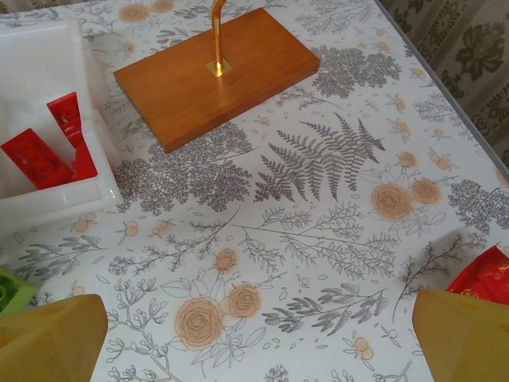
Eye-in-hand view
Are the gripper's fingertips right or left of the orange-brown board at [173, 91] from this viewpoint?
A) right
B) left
A) right
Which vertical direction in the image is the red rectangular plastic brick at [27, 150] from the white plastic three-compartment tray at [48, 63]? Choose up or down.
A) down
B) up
A) down
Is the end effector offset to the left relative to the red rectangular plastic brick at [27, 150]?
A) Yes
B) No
B) No
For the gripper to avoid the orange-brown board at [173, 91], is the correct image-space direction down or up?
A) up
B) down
B) down
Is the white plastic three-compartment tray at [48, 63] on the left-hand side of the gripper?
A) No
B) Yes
B) Yes
